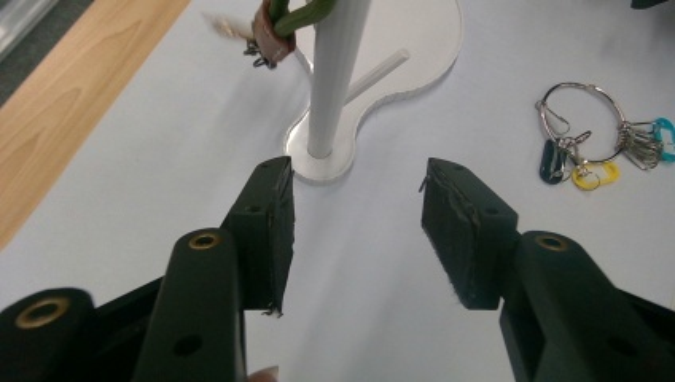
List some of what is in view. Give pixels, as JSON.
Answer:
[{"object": "brown tag", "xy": [274, 29]}]

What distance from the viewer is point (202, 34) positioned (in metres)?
0.304

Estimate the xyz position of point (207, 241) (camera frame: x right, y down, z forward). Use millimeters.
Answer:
(-29, 11, 77)

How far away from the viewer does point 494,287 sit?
0.082 meters

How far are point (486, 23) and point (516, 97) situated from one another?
0.277 feet

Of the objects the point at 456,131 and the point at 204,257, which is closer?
the point at 204,257

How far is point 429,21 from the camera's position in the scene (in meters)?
0.321

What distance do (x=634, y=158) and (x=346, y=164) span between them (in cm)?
27.9

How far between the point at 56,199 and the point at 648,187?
1.670 feet

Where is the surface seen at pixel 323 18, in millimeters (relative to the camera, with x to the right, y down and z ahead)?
(-5, -66, 132)

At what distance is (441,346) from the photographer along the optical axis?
26.6 centimetres

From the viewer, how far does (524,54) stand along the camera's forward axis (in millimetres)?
341

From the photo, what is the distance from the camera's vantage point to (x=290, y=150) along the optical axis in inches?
11.01

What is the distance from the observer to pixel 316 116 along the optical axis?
212 mm

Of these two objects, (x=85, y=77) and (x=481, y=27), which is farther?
(x=481, y=27)

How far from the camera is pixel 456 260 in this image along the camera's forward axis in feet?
0.292

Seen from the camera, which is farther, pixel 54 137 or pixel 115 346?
pixel 54 137

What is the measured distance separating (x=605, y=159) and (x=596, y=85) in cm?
8.2
